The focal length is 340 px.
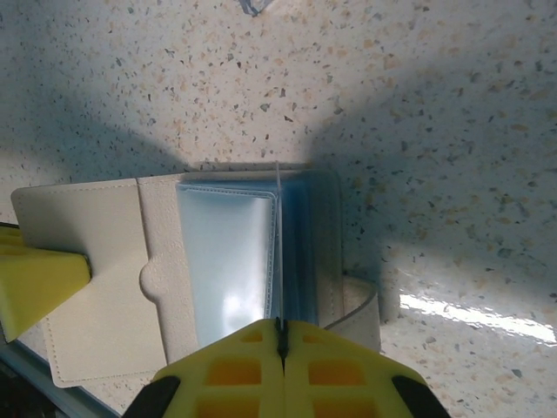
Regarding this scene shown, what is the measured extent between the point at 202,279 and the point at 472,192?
4.33 inches

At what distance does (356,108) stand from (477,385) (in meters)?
0.10

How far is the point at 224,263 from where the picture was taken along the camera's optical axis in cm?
14.0

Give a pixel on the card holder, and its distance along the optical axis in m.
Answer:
(96, 287), 0.165 m

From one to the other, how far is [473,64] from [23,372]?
19.39 inches

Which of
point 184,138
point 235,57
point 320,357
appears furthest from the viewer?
point 184,138

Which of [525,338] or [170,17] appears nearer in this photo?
[525,338]

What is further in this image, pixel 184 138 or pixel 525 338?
pixel 184 138

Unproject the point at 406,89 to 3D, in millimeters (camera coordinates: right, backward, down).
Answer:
(40, -108, -39)

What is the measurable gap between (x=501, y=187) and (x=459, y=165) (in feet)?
0.04

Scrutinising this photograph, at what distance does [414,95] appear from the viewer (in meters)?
0.11

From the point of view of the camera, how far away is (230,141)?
5.92 inches

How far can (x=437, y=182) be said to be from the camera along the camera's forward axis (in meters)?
0.11

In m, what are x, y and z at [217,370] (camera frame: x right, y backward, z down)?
(-0.013, -0.069, 0.032)

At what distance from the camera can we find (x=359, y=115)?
11.7 cm

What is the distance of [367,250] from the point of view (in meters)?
0.13

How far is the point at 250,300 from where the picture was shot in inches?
5.29

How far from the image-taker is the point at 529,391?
10.7 cm
